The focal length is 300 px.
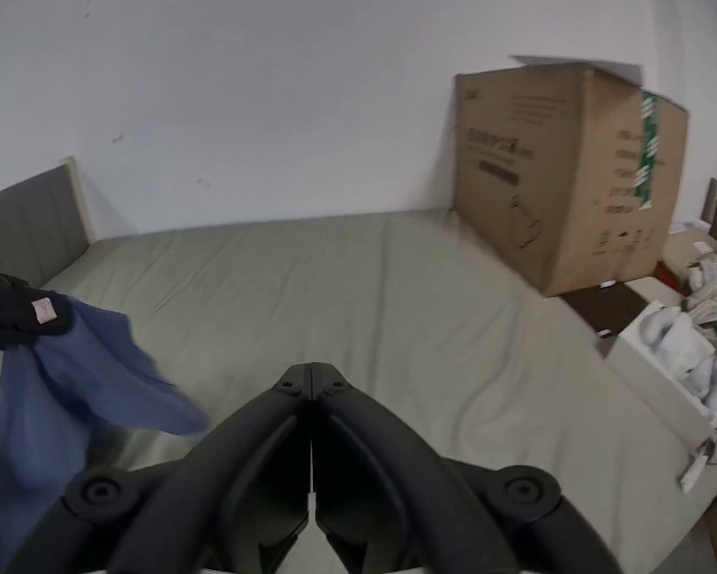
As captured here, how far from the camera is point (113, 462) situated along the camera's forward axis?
0.938ft

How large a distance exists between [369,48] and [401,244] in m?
0.650

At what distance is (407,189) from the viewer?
1.075 m

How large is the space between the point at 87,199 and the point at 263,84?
885 mm

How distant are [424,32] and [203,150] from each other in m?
0.879

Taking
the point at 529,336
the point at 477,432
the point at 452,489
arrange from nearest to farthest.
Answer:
1. the point at 452,489
2. the point at 477,432
3. the point at 529,336

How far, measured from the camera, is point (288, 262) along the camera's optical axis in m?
0.776

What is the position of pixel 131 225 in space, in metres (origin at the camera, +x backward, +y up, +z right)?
(-0.972, 0.222, -0.906)

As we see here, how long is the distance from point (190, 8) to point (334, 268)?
985 mm

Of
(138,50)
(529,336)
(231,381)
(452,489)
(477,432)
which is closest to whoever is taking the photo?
(452,489)

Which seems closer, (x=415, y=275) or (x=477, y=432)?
(x=477, y=432)

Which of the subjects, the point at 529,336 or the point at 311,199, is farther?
the point at 311,199

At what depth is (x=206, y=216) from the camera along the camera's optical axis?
1010 millimetres

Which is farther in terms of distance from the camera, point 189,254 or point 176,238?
point 176,238

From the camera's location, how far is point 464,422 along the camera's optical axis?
0.395 m

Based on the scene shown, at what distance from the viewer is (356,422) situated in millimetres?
78

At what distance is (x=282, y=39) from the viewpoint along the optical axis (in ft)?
2.374

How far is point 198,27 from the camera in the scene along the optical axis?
0.639 meters

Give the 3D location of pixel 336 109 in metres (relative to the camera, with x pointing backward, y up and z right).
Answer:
(-0.884, 0.580, -0.058)

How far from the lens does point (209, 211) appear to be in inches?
39.46

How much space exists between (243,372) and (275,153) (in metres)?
0.763

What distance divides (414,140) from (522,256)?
21.92 inches

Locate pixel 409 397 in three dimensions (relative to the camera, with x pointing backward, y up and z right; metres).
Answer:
(-0.437, -0.164, 0.079)
